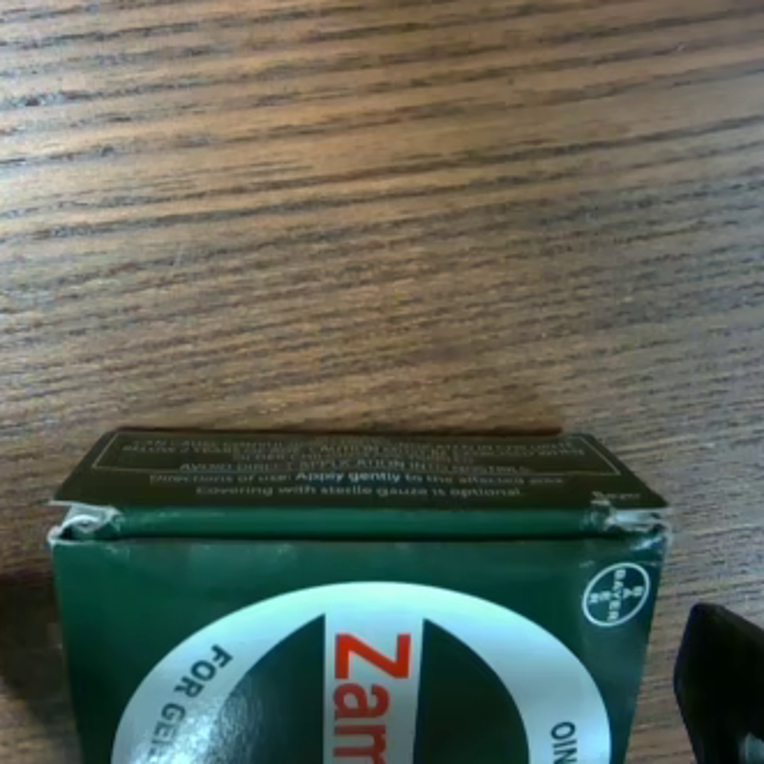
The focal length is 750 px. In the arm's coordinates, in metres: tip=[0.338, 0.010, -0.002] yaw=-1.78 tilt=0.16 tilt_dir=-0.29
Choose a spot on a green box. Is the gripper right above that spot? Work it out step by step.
Green box: at (358, 601)
Where the gripper would land: (315, 640)
Error right in the image ~ 0.004 m
Error up in the image ~ 0.017 m
Image right, in the arm's axes = (cos(yaw), sin(yaw)) = (cos(-1.78), sin(-1.78)) = (-0.208, -0.978)
Image up, in the arm's axes = (-sin(yaw), cos(yaw)) = (0.978, -0.208)
Move = error right * image right + error up * image up = 0.004 * (-0.208, -0.978) + 0.017 * (0.978, -0.208) = (0.016, -0.007) m
New position = tip + move = (0.338, 0.010) + (0.016, -0.007) = (0.354, 0.003) m
Length of the move = sqrt(0.016**2 + (-0.007)**2) = 0.017 m
Lined up (within 0.02 m)? 0.017 < 0.02, so yes
